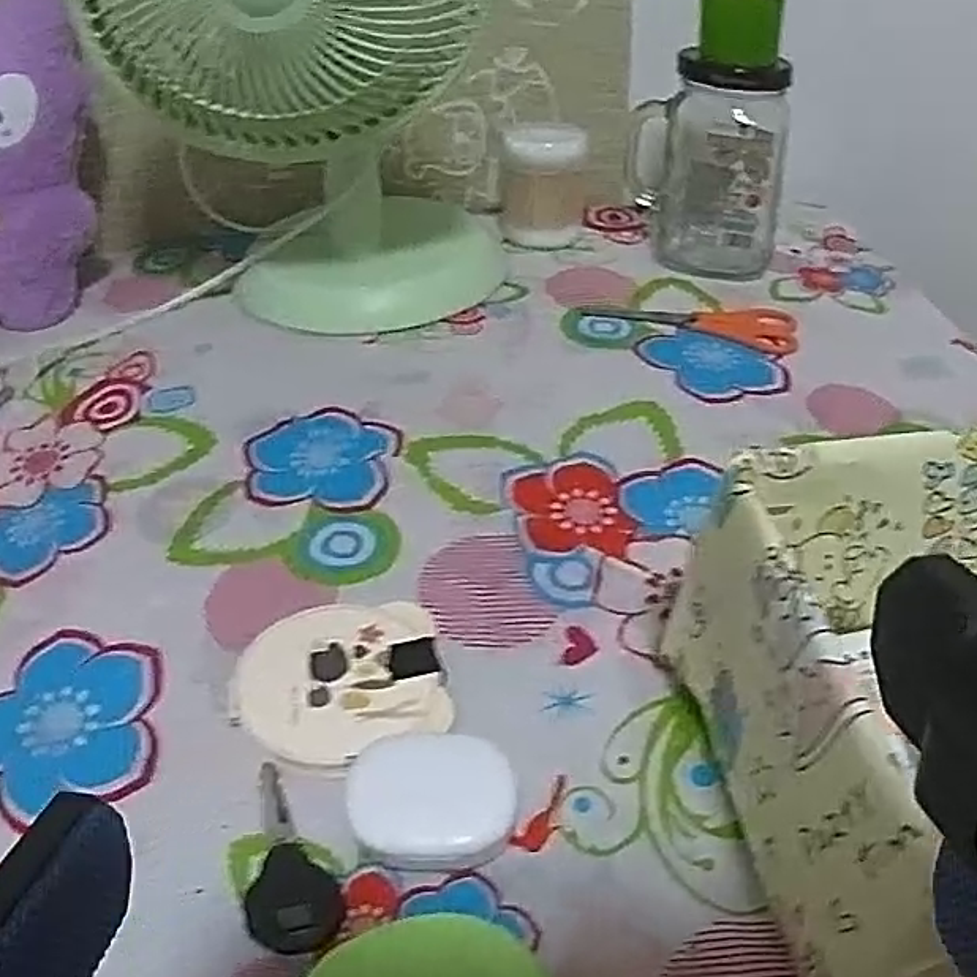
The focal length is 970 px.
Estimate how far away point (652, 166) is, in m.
0.702
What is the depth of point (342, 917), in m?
0.268
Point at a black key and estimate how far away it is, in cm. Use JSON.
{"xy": [291, 900], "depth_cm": 27.1}
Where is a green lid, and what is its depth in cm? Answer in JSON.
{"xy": [743, 27], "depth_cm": 51.0}
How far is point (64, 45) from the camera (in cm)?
51.5
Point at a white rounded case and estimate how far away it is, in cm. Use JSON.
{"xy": [433, 800], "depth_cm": 28.6}
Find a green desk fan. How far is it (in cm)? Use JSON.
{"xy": [288, 54], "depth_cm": 40.6}
